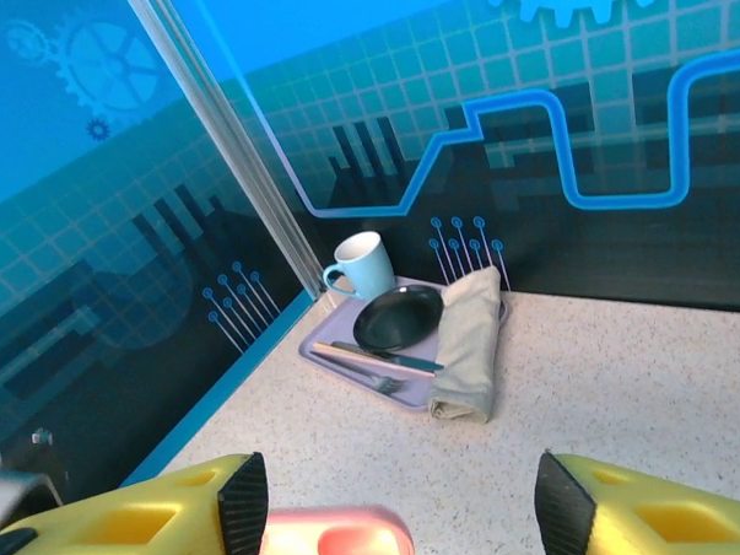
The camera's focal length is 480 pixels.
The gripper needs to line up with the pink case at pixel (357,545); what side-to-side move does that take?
left 12 mm
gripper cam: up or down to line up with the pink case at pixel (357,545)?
down
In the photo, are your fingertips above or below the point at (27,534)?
above
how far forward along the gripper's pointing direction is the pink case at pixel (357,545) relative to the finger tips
27 mm
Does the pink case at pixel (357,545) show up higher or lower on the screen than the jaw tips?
lower
